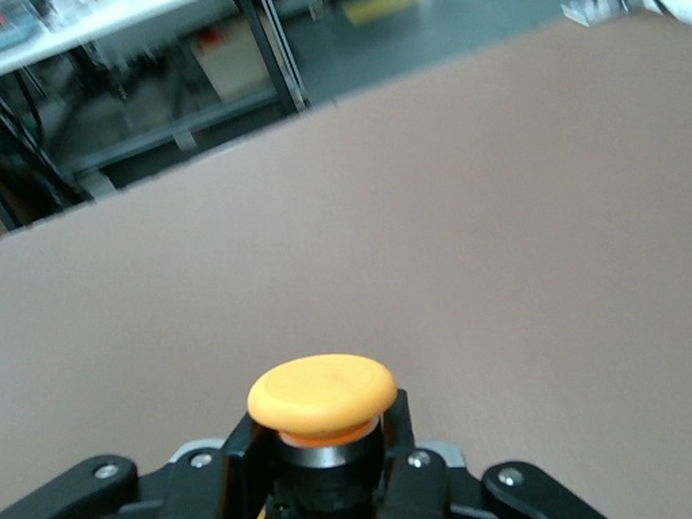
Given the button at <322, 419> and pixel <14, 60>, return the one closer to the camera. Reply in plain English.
Measured from the camera, the closer of the button at <322, 419> and pixel <14, 60> is the button at <322, 419>.

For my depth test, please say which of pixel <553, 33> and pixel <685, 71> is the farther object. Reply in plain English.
When pixel <553, 33> and pixel <685, 71> are compared by camera distance, the farther is pixel <553, 33>.

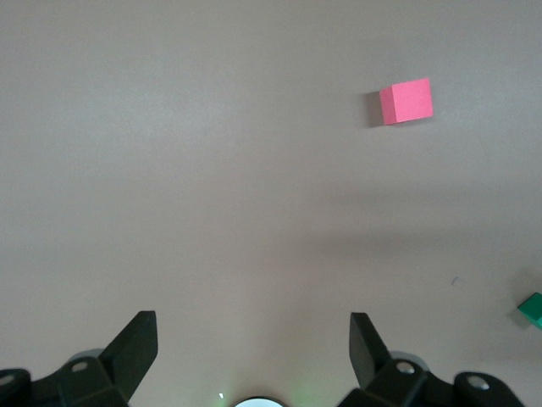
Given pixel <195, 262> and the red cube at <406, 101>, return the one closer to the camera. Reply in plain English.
Measured from the camera, the closer of pixel <195, 262> and the red cube at <406, 101> is the red cube at <406, 101>.

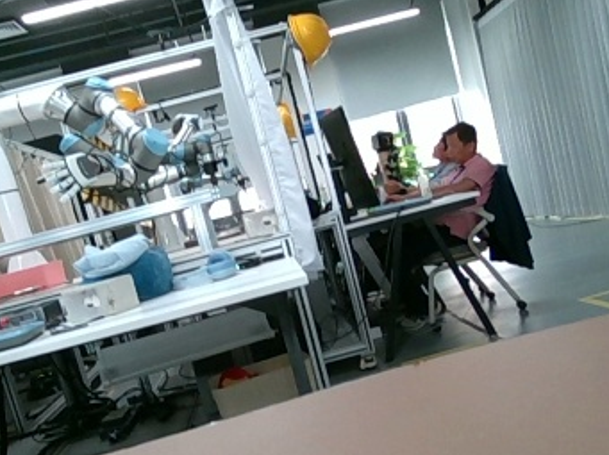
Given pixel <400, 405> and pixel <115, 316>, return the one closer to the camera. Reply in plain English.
Measured from the camera, the closer of pixel <400, 405> and pixel <115, 316> is pixel <400, 405>.

